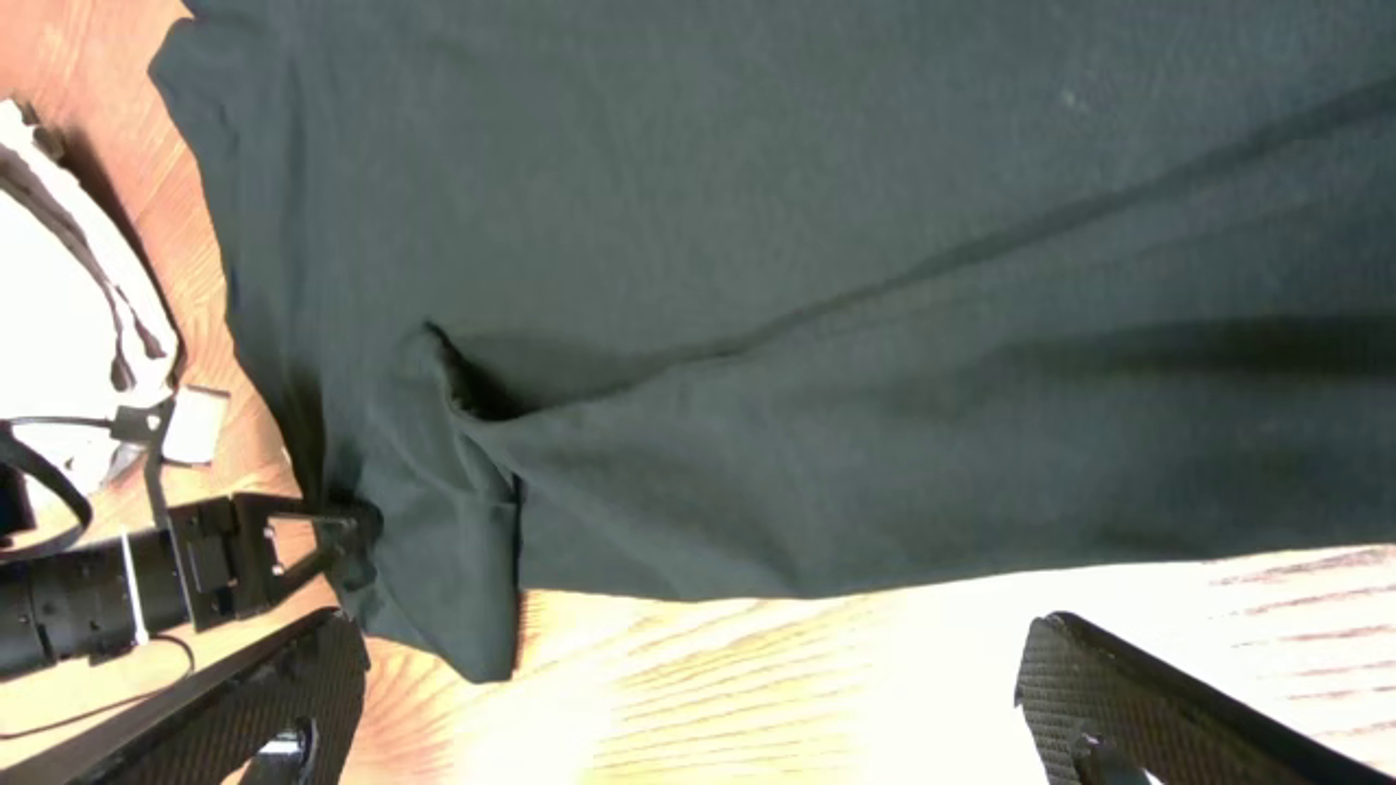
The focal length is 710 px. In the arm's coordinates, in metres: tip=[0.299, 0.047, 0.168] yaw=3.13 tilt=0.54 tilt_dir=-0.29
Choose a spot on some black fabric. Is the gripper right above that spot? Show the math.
Black fabric: pixel (781, 297)
Spot straight below the gripper: (953, 367)
Error right in the image ≈ -0.065 m
Error up in the image ≈ 0.018 m
Image right, in the arm's axes = (cos(yaw), sin(yaw)) = (cos(3.13), sin(3.13)) = (-1.000, 0.012)
Image up, in the arm's axes = (-sin(yaw), cos(yaw)) = (-0.012, -1.000)
Move = error right × image right + error up × image up = -0.065 × (-1.000, 0.012) + 0.018 × (-0.012, -1.000) = (0.065, -0.019) m
New position = tip + move = (0.299, 0.047) + (0.065, -0.019) = (0.364, 0.028) m
Length of the move = √(0.065² + (-0.019)²) = 0.068 m
Lined up (within 0.02 m)? 0.068 ≥ 0.02, so no
